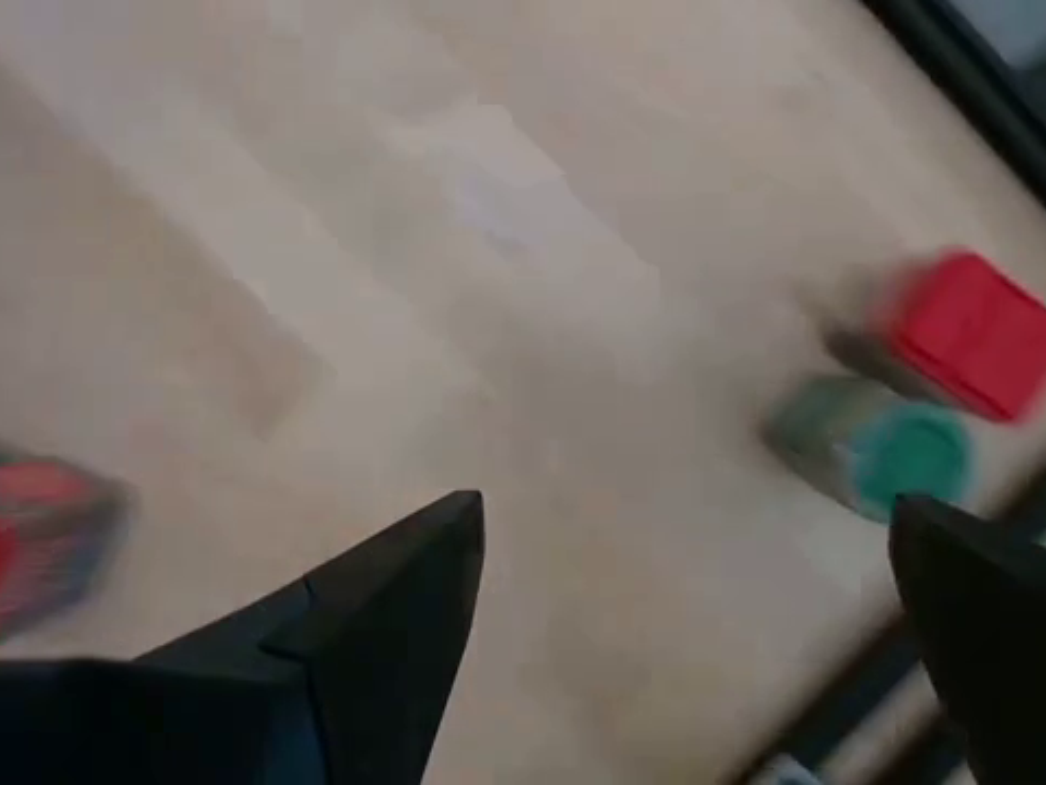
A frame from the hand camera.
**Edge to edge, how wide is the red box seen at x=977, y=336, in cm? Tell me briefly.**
The real-world width of the red box seen at x=977, y=336 is close to 6.3 cm.

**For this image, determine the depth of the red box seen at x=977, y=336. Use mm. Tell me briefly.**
In this image, the depth of the red box seen at x=977, y=336 is roughly 265 mm.

